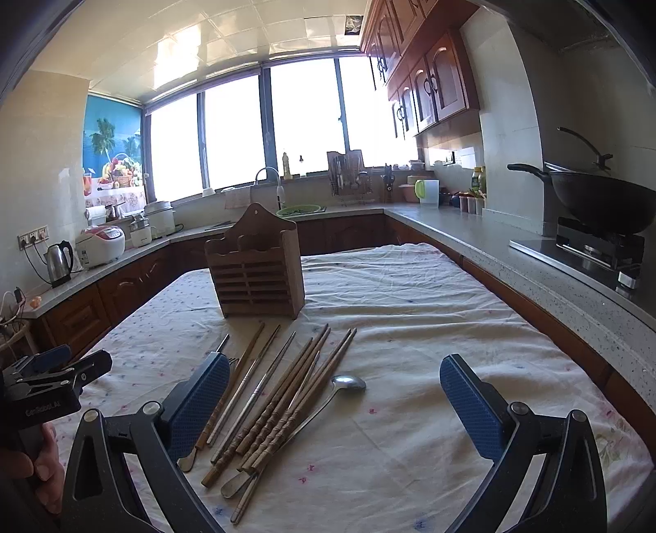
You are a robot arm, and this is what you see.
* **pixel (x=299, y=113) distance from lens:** 1.8 m
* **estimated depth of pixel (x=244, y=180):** 2.0 m
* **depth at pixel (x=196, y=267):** 1.5 m
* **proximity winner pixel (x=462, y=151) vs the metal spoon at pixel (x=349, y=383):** the metal spoon at pixel (x=349, y=383)
